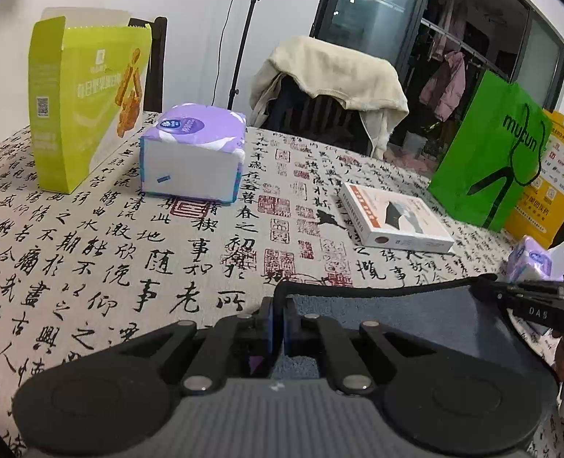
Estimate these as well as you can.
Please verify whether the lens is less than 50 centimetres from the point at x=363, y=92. No.
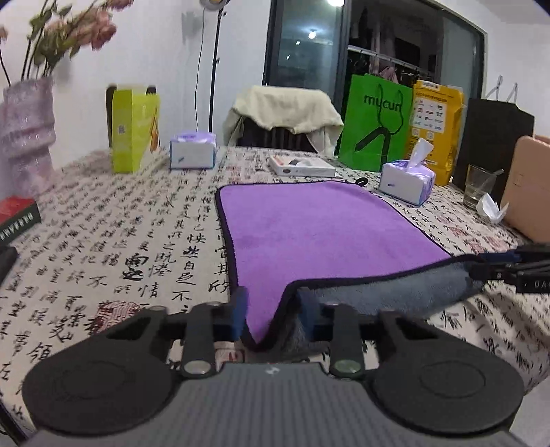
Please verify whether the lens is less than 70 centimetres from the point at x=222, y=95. No.
